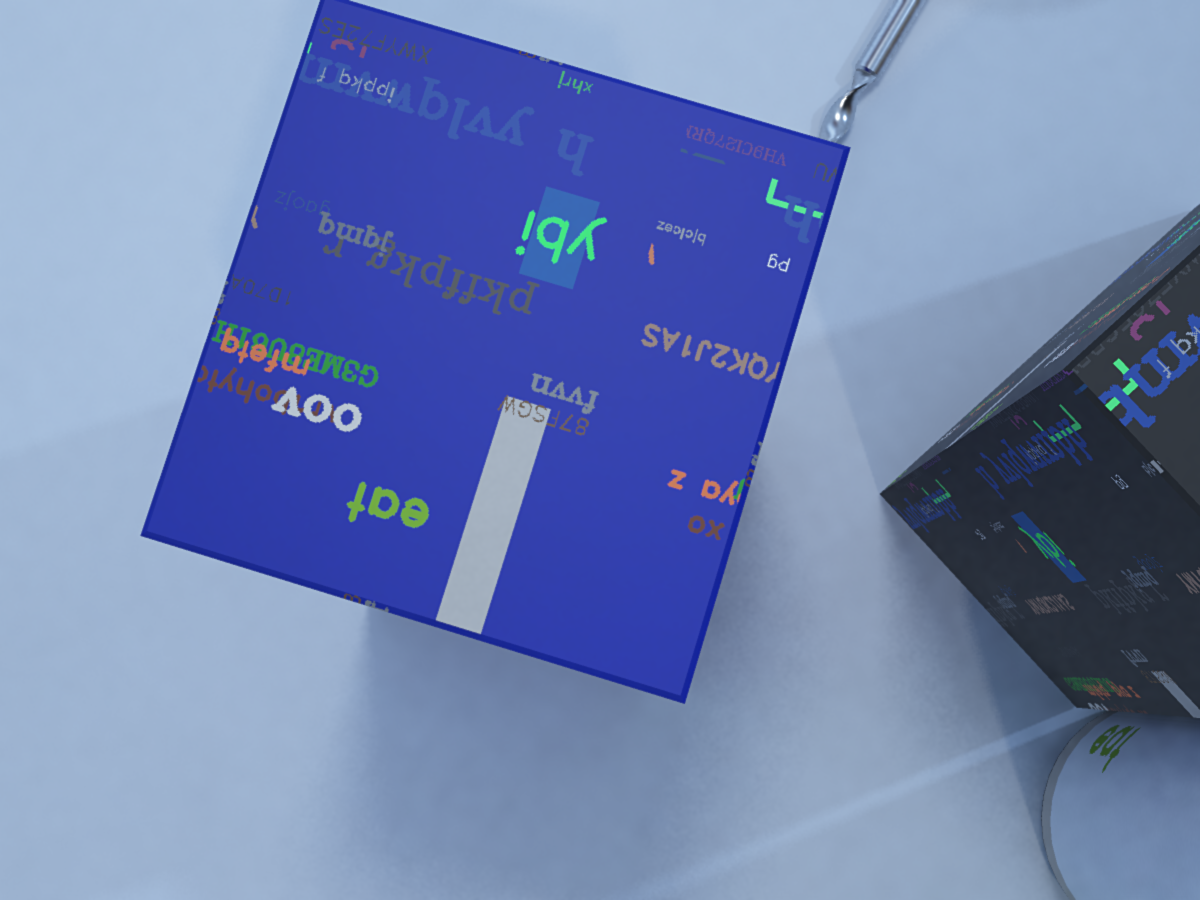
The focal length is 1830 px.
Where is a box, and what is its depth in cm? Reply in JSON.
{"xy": [499, 346], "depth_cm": 21.6}
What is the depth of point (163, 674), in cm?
40.8
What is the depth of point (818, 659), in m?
0.406
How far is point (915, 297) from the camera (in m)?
0.416
